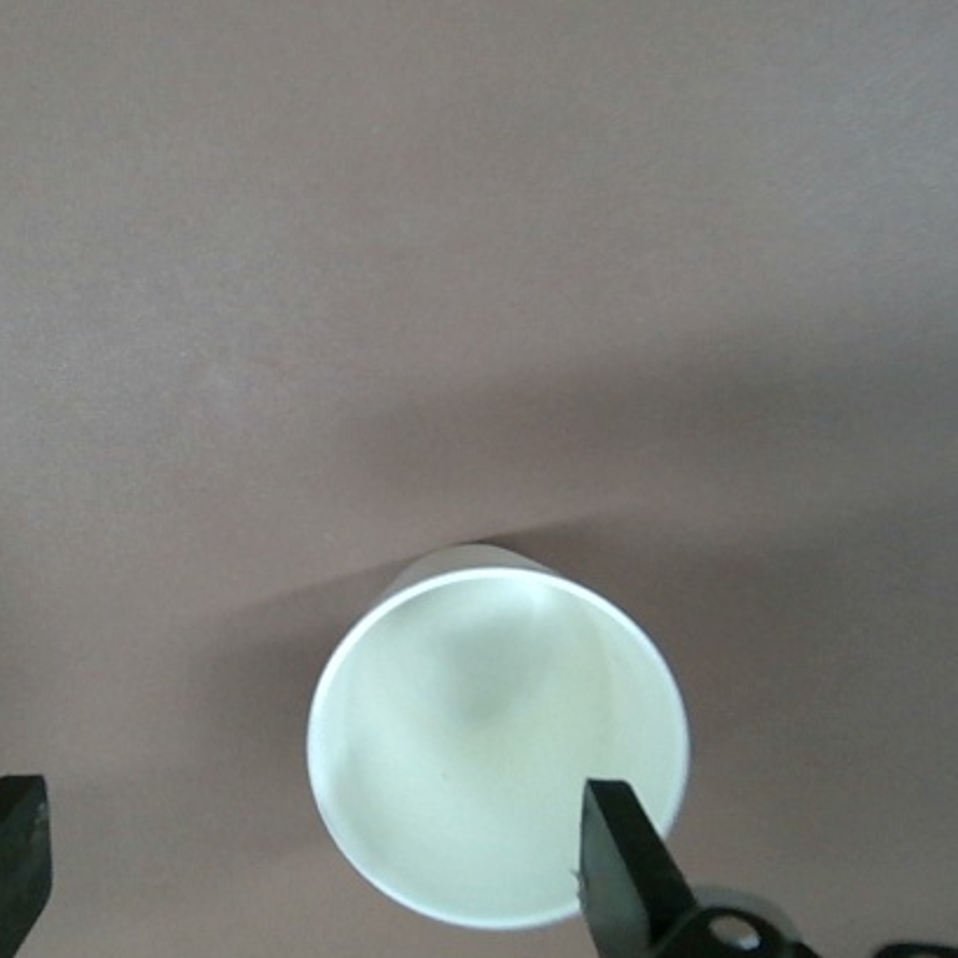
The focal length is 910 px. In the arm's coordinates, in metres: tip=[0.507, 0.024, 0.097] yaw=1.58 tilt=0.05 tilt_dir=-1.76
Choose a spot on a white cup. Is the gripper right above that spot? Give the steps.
White cup: at (491, 685)
Going straight down, the gripper lands at: (329, 773)
Offset right in the picture ≈ 0.040 m
Offset up in the picture ≈ -0.003 m
Picture right, in the arm's axes = (cos(yaw), sin(yaw)) = (cos(1.58), sin(1.58)) = (-0.009, 1.000)
Picture up, in the arm's axes = (-sin(yaw), cos(yaw)) = (-1.000, -0.009)
Move = offset right × picture right + offset up × picture up = 0.040 × (-0.009, 1.000) + (-0.003) × (-1.000, -0.009) = (0.003, 0.040) m
New position = tip + move = (0.507, 0.024) + (0.003, 0.040) = (0.510, 0.064) m
Length of the move = √(0.003² + 0.040²) = 0.040 m
Lined up (within 0.02 m)? 0.040 ≥ 0.02, so no
